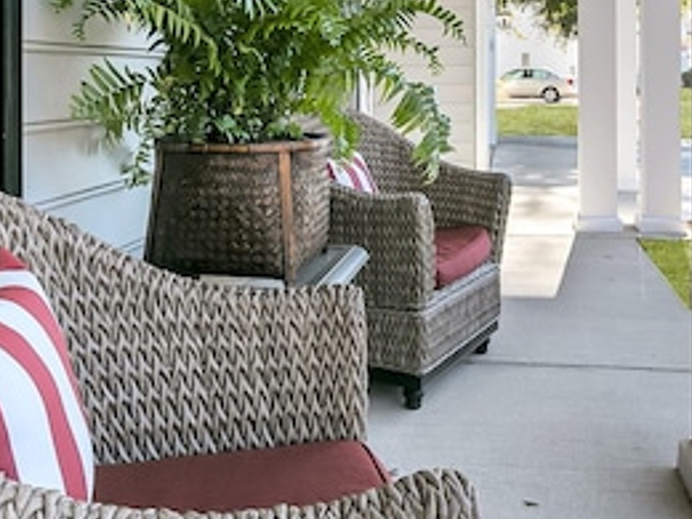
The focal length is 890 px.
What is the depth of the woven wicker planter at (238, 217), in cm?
174.1
